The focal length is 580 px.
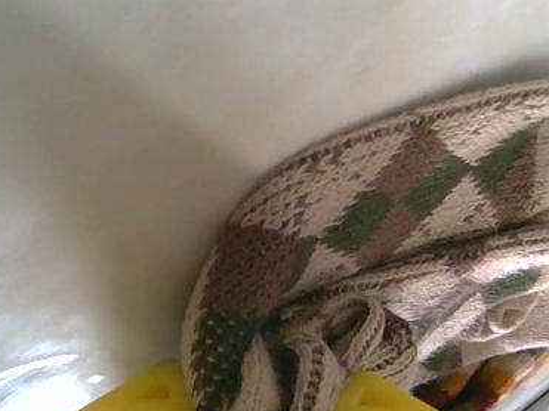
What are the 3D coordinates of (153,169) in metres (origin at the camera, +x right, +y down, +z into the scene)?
(-0.014, -0.004, 0.067)

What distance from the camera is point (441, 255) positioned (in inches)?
4.13

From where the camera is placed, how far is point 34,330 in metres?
0.074

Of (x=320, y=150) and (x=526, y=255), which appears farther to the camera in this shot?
(x=526, y=255)

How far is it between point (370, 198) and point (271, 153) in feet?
0.070

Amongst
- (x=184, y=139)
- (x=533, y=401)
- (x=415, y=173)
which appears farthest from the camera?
(x=533, y=401)

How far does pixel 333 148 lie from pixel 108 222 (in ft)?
0.105

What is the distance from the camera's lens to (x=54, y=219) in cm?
6.4

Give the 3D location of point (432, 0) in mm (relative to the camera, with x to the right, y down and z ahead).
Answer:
(20, -26, 74)

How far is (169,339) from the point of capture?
9.4 cm

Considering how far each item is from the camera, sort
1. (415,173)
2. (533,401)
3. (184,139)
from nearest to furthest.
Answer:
(184,139) → (415,173) → (533,401)

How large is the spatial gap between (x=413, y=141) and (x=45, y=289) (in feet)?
0.182

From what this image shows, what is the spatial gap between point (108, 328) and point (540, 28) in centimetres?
8.1

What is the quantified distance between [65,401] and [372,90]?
65 millimetres

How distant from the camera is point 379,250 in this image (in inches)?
3.91

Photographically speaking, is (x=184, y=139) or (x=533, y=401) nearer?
(x=184, y=139)

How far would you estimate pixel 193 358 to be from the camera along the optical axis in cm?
8.1

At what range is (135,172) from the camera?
0.216 feet

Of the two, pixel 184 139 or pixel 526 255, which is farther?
pixel 526 255

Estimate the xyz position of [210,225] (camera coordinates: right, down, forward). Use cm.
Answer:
(-0.9, 0.3, 8.0)

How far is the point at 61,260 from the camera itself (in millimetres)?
69

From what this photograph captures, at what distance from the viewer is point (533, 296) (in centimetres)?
12.6

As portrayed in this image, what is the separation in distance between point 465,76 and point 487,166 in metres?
0.018
